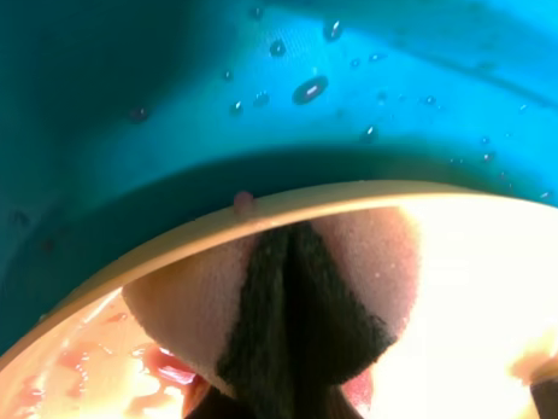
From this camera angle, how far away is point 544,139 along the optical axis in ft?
0.290

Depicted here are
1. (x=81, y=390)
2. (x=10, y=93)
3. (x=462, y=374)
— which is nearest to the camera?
(x=10, y=93)

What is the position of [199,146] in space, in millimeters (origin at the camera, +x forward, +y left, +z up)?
(72, 15, 12)

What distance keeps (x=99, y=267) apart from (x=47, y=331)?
0.018 m

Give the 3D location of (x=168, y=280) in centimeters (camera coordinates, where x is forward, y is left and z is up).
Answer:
(7.6, 2.2, -1.4)

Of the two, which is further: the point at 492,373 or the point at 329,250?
the point at 492,373

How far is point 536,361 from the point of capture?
0.424 ft

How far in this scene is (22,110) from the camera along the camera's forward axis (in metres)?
0.063

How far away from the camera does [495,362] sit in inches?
5.06

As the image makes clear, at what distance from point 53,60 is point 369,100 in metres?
0.054

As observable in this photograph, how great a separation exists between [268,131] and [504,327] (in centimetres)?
9.5

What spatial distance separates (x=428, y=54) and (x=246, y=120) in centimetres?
3.5

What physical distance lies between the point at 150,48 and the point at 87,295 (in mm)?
50

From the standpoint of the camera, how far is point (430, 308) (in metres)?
0.106

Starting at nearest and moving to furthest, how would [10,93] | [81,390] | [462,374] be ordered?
[10,93]
[81,390]
[462,374]

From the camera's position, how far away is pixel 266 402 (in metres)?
0.064

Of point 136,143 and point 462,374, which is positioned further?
point 462,374

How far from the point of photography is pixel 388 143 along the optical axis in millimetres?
80

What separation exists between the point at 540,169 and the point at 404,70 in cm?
4.7

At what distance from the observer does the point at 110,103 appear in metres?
0.065

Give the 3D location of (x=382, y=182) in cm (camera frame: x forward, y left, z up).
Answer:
(8.2, -2.2, 0.6)

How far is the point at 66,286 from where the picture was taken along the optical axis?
0.083 meters
